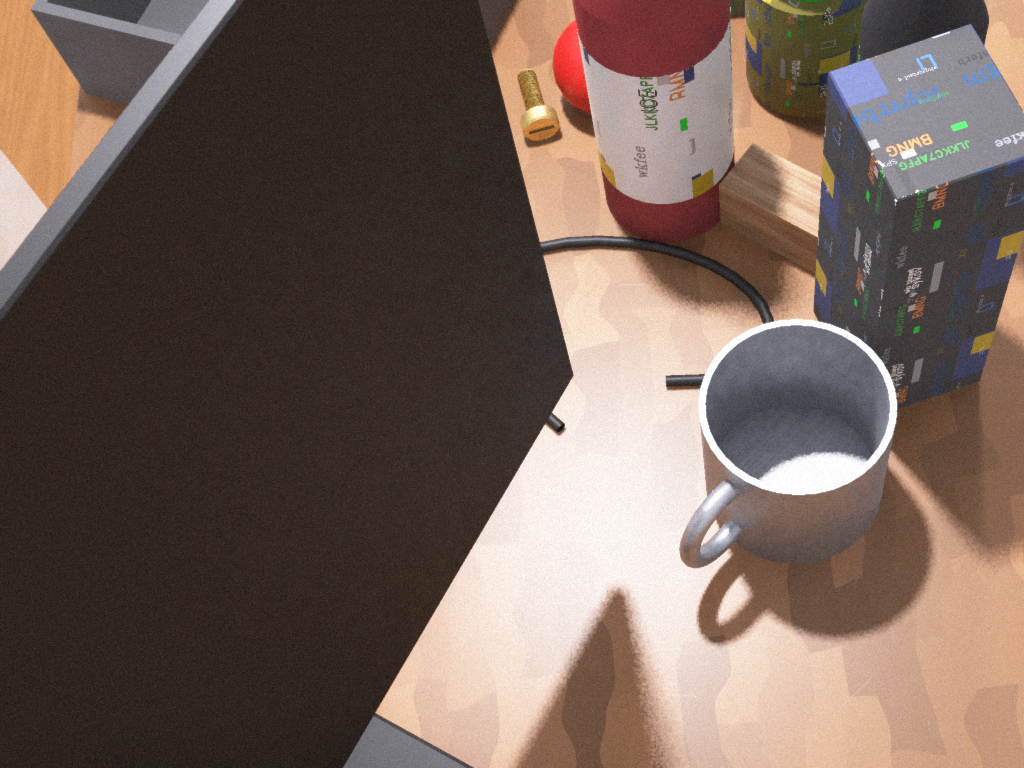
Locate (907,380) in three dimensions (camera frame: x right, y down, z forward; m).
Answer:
(0.201, -0.002, 0.737)

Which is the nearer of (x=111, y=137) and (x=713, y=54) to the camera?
(x=111, y=137)

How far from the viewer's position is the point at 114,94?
938mm

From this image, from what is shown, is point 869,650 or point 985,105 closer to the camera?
point 985,105

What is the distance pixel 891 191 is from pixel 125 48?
501 mm

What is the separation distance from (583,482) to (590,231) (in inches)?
6.23

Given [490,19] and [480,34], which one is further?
[490,19]

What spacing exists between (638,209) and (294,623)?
0.395m

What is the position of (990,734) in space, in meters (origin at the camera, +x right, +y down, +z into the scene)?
(0.226, 0.166, 0.685)

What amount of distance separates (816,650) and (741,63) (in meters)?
0.367

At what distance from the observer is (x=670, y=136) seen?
29.27 inches

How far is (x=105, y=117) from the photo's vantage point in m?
0.941

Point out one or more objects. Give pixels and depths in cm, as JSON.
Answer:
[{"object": "box", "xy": [920, 209], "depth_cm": 59.3}, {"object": "bolt", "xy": [536, 112], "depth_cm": 86.1}]

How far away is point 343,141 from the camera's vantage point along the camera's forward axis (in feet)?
1.294

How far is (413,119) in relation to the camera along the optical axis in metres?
0.424

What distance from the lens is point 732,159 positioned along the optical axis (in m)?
0.807

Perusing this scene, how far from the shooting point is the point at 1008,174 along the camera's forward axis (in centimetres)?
59.0

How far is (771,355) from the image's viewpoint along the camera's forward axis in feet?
2.359
